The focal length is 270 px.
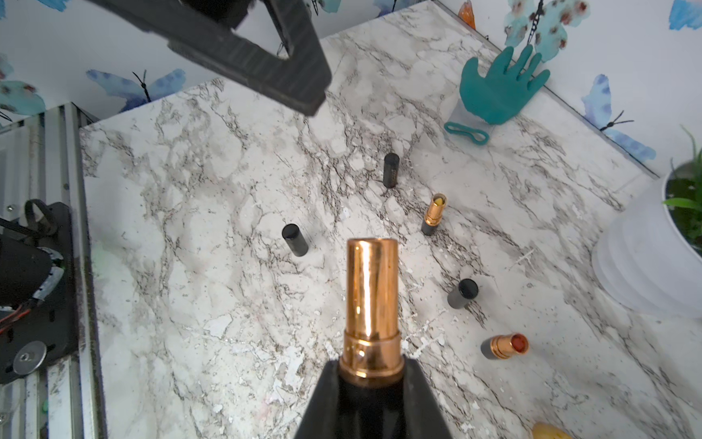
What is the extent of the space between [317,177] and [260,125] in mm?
137

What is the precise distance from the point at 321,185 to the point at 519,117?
12.89 inches

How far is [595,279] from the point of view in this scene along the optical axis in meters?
0.300

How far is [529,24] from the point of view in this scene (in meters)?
0.459

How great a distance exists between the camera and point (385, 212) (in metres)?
0.355

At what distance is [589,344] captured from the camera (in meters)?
0.270

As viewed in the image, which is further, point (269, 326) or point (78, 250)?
point (78, 250)

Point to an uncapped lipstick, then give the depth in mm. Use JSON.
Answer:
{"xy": [433, 214], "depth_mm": 295}

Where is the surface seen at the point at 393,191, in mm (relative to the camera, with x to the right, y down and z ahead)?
(59, -36, 369)

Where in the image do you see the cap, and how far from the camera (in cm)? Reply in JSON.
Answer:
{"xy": [295, 240], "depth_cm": 30.3}

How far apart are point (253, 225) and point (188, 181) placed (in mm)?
124

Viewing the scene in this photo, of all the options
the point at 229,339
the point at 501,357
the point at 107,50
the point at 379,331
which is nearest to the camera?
the point at 379,331

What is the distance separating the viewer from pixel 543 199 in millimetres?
350

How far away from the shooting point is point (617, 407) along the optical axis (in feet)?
0.804

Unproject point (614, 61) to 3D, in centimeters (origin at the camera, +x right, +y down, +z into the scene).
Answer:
(38.3, -21.4, 37.5)

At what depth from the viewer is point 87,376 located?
0.288 meters

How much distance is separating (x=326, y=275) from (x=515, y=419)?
232 millimetres

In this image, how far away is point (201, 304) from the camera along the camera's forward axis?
1.038 feet

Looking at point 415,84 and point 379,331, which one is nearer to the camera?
point 379,331
